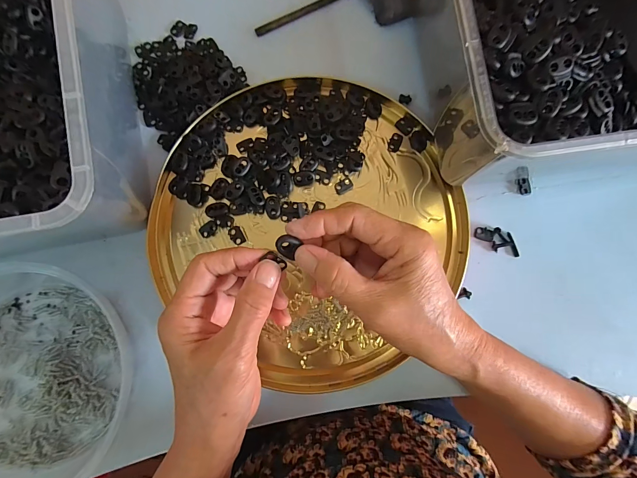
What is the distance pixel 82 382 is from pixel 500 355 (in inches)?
13.39

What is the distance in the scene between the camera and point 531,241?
0.315 meters

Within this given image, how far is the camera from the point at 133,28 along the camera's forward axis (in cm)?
33.9

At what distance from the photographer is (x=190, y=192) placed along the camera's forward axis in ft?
1.027

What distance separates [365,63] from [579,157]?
0.786 ft

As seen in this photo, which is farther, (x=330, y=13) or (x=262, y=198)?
(x=330, y=13)

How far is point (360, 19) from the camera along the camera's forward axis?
0.348m

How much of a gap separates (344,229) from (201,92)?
223 millimetres

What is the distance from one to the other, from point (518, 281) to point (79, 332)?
0.420 meters

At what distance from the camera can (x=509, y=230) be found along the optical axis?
317 mm

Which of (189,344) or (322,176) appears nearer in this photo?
(189,344)

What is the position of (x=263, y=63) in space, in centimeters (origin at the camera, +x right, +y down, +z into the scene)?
(-5.9, -19.0, 34.6)

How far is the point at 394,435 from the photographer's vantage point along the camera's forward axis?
13.52 inches

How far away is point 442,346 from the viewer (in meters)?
0.199

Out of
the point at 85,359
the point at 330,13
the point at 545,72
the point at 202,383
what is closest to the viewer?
the point at 202,383

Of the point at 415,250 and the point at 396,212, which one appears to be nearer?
the point at 415,250

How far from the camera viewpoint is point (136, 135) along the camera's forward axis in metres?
0.321

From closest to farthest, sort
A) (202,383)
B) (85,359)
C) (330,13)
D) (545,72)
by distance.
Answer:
(202,383) < (545,72) < (85,359) < (330,13)

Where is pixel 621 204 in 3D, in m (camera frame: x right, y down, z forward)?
(0.299, -0.034, 0.316)

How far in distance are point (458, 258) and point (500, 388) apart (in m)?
0.131

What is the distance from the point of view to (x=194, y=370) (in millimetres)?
190

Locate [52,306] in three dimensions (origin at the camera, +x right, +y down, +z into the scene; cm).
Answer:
(-24.7, 6.2, 29.8)

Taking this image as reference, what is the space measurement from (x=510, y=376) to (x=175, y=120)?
359 mm
